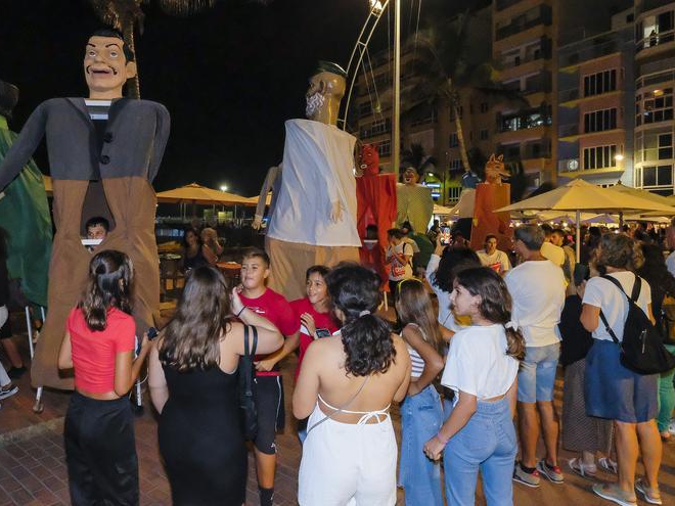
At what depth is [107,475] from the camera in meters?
2.87

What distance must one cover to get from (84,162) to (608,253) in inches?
166

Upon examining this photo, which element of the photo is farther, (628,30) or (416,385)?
(628,30)

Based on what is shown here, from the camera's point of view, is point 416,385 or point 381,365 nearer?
point 381,365

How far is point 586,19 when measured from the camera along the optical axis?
130ft

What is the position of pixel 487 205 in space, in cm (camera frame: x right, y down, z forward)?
(239, -75, 886)

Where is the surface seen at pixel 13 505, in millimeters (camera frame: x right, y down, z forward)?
(-2144, 1673, 3543)

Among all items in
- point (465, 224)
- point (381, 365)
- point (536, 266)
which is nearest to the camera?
point (381, 365)

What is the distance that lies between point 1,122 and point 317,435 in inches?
225

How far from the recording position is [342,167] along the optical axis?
517 centimetres

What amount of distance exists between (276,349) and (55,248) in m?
2.91

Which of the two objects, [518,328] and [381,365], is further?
[518,328]

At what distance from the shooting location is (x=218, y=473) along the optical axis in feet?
8.26

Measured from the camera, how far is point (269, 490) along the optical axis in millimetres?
3364

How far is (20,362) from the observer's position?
21.2 ft

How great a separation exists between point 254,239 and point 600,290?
19031 millimetres

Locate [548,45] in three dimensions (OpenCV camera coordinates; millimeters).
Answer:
(14923, -14703, 39469)

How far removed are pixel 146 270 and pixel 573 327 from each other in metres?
3.62

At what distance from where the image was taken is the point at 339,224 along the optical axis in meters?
5.01

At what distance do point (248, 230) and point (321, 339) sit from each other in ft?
75.4

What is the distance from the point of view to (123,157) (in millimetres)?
4704

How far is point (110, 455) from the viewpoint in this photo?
2845mm

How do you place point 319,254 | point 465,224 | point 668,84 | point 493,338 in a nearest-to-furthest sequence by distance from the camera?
point 493,338 → point 319,254 → point 465,224 → point 668,84
